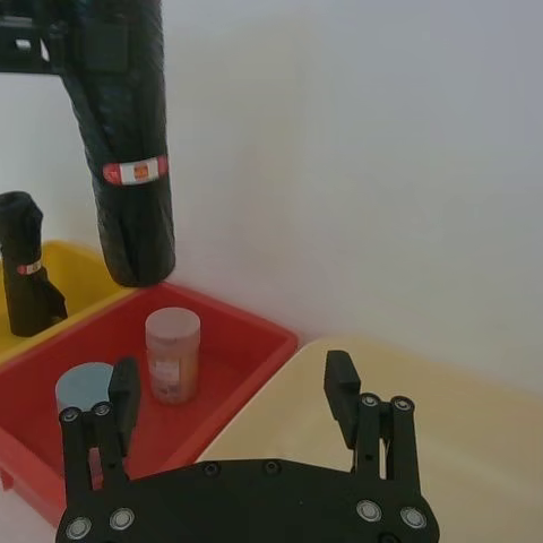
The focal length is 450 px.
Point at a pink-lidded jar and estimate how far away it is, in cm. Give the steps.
Pixel: (171, 327)
Edges: (173, 308), (173, 403)
Size in the image = 403 - 308 = 95 px
Real size ≈ 8.8 cm
Depth = focal length * real size / size in the image = 450 * 8.8 / 95 = 41.7 cm
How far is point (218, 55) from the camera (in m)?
0.387
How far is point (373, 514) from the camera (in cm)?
9.9
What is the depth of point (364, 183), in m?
0.360
